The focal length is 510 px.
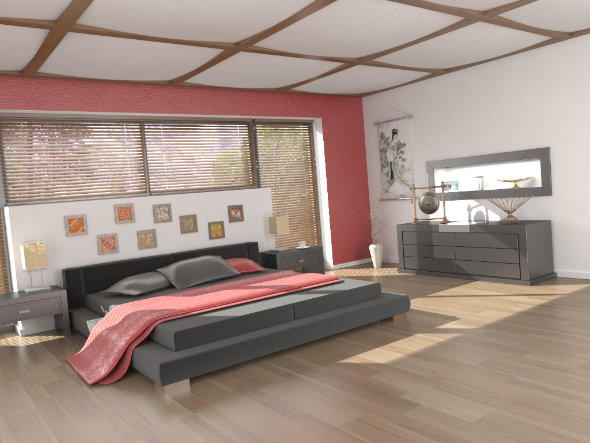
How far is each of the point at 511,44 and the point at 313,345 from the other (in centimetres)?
342

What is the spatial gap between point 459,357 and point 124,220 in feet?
11.8

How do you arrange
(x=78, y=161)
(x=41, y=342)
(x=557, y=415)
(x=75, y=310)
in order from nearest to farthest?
1. (x=557, y=415)
2. (x=41, y=342)
3. (x=75, y=310)
4. (x=78, y=161)

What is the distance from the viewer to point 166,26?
354 centimetres

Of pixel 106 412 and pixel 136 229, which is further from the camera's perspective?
pixel 136 229

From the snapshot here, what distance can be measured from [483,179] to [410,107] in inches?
53.9

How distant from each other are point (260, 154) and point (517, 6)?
11.8 ft

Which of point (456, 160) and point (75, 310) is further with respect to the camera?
point (456, 160)

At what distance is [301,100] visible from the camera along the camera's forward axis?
22.3ft

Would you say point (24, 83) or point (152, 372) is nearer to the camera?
point (152, 372)

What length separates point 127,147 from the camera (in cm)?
566

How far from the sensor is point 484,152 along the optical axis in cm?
597

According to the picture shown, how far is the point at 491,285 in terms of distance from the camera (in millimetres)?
5263

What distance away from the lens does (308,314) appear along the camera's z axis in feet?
12.5

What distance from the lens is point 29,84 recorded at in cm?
487

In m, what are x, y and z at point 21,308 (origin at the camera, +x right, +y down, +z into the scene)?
(-2.32, 0.74, 4.34)

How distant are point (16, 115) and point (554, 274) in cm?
565

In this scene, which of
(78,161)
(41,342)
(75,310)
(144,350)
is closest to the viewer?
(144,350)

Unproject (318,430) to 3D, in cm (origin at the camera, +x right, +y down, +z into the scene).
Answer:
(11, 98, 239)

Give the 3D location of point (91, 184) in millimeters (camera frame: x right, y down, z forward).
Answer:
(-2143, -385, 5377)

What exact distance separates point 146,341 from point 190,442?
1235mm

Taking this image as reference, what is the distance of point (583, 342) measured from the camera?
329cm

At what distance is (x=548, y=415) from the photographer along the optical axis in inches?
92.8
